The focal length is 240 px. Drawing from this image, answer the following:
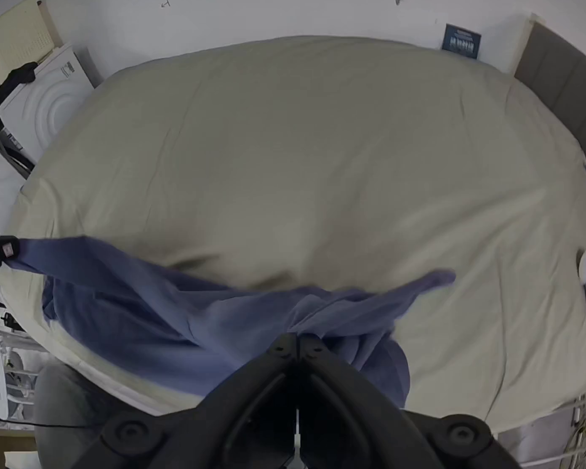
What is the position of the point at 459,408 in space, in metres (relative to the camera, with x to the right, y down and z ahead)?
(0.205, 0.217, 0.196)

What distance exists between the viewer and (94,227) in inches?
14.68

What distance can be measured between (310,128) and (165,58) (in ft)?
3.227

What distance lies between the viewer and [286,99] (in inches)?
18.92

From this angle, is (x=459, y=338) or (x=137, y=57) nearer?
(x=459, y=338)

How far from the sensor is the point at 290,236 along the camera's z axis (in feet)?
1.062

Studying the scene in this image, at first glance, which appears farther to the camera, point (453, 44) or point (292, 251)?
point (453, 44)

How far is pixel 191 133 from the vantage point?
1.504 feet

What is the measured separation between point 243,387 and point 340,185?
32.7 cm

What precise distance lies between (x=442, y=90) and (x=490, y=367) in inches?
24.57

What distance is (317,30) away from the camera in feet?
2.445

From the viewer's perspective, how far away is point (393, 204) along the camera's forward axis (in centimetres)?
33.1

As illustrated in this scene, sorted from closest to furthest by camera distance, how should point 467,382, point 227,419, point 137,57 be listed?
point 227,419
point 467,382
point 137,57

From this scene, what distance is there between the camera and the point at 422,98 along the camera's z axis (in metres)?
0.454

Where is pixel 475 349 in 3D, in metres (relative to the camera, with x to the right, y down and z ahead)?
(0.233, 0.149, 0.225)

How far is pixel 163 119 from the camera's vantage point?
0.509 m

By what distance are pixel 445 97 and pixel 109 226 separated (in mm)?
800

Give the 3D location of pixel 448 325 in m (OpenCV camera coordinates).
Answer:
(0.194, 0.116, 0.246)

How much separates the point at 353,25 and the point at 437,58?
36.4 centimetres

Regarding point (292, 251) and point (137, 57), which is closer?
point (292, 251)

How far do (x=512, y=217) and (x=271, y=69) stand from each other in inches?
26.64

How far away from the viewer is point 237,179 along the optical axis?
38.0cm

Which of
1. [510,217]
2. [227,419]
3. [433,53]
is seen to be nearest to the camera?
[227,419]
